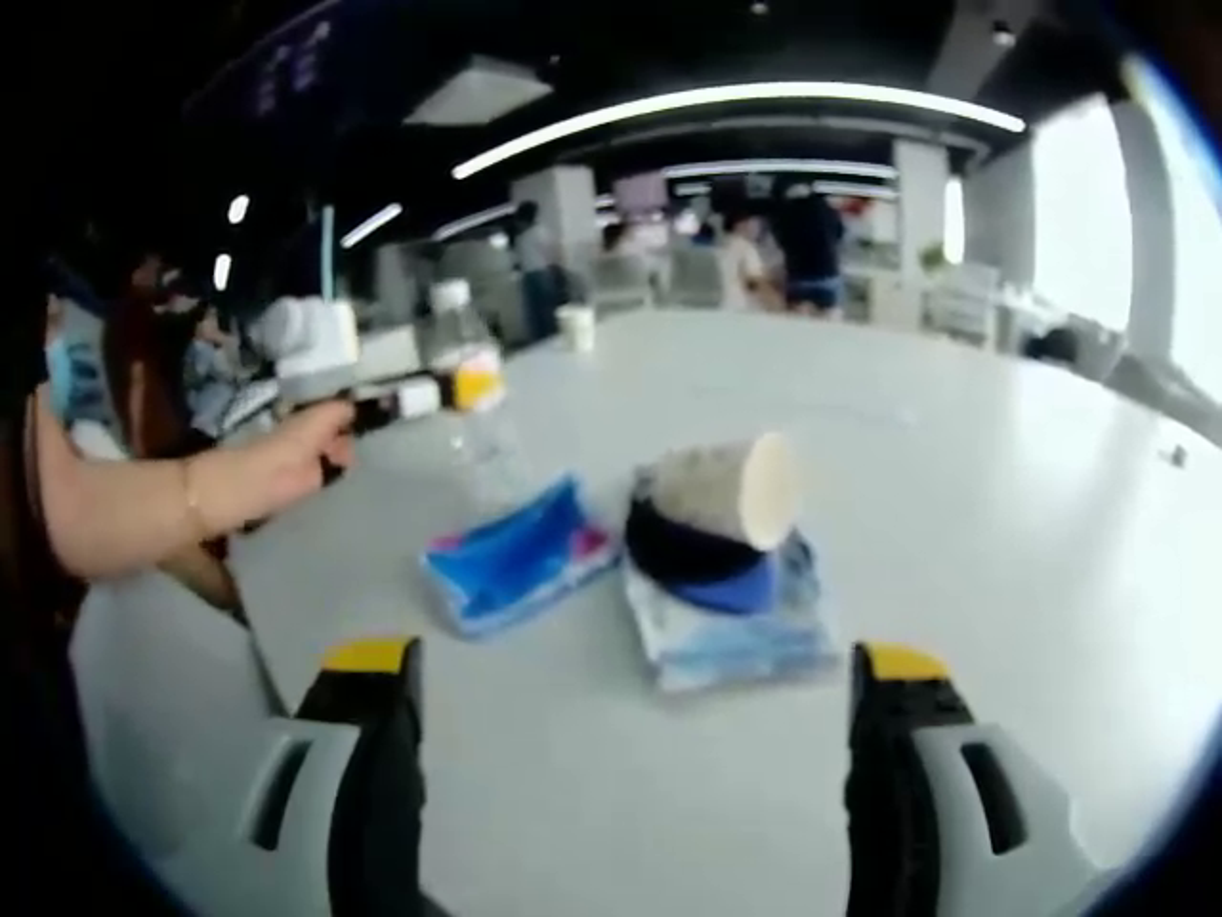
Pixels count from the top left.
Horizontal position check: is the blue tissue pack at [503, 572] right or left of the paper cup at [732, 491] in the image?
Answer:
Left
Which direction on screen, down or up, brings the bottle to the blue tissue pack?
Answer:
Down
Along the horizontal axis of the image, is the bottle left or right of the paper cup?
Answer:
Left
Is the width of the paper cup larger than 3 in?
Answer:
No
